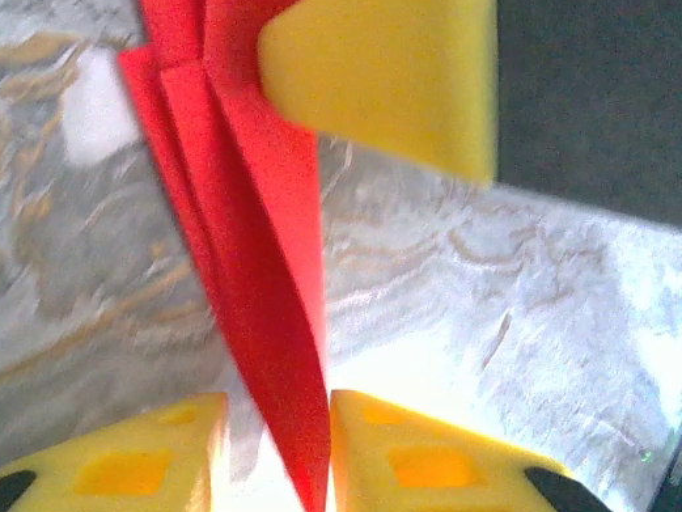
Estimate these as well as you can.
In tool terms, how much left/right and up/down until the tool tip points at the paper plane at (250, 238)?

left 0.005m, then up 0.027m

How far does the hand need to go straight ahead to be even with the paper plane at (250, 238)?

0.018m

